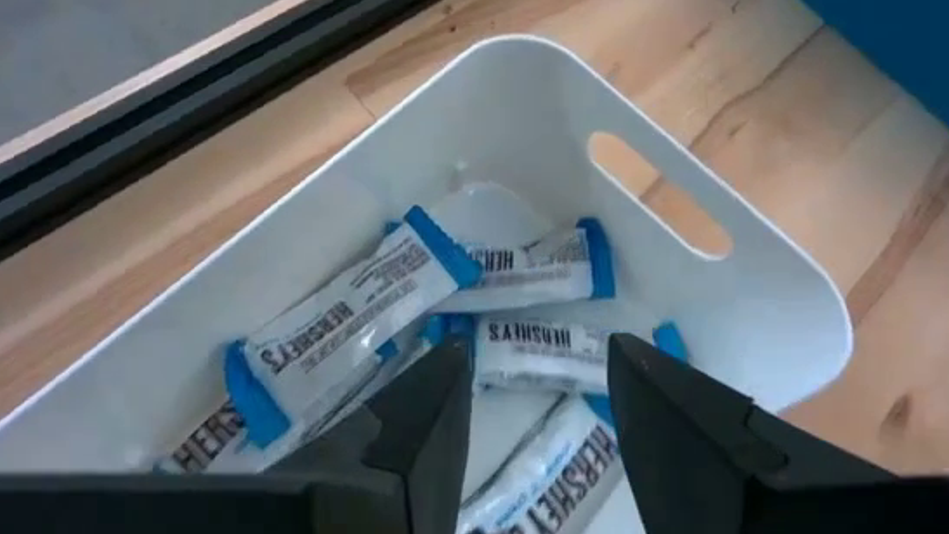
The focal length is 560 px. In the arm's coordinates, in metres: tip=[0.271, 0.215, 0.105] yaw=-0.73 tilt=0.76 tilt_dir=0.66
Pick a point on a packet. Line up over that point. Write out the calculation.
Packet: pixel (306, 359)
Where the gripper would land: (471, 421)
Error right in the image ~ -0.057 m
Error up in the image ~ 0.014 m
Image right, in the arm's axes = (cos(yaw), sin(yaw)) = (cos(-0.73), sin(-0.73)) = (0.745, -0.667)
Image up, in the arm's axes = (-sin(yaw), cos(yaw)) = (0.667, 0.745)
Move = error right * image right + error up * image up = -0.057 * (0.745, -0.667) + 0.014 * (0.667, 0.745) = (-0.033, 0.048) m
Goal = tip + move = (0.271, 0.215) + (-0.033, 0.048) = (0.238, 0.263) m
Length of the move = sqrt((-0.033)**2 + 0.048**2) = 0.058 m
Lined up before the move (within 0.02 m)? 0.058 >= 0.02, so no
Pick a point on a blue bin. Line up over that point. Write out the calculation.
Blue bin: pixel (934, 13)
Where the gripper would land: (471, 421)
Error right in the image ~ 0.213 m
Error up in the image ~ 0.184 m
Image right, in the arm's axes = (cos(yaw), sin(yaw)) = (cos(-0.73), sin(-0.73)) = (0.745, -0.667)
Image up, in the arm's axes = (-sin(yaw), cos(yaw)) = (0.667, 0.745)
Move = error right * image right + error up * image up = 0.213 * (0.745, -0.667) + 0.184 * (0.667, 0.745) = (0.281, -0.005) m
Goal = tip + move = (0.271, 0.215) + (0.281, -0.005) = (0.552, 0.210) m
Length of the move = sqrt(0.281**2 + (-0.005)**2) = 0.281 m
Lined up before the move (within 0.02 m)? 0.281 >= 0.02, so no
